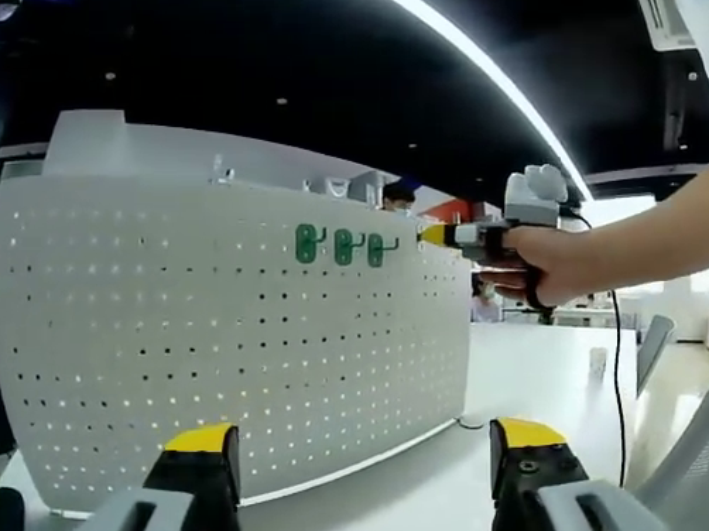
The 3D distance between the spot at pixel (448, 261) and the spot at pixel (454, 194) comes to 178.0in.
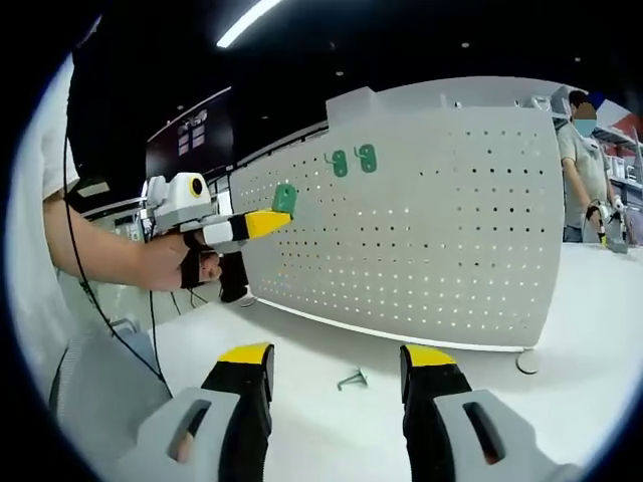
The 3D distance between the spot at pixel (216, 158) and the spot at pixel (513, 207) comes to 32.7in.
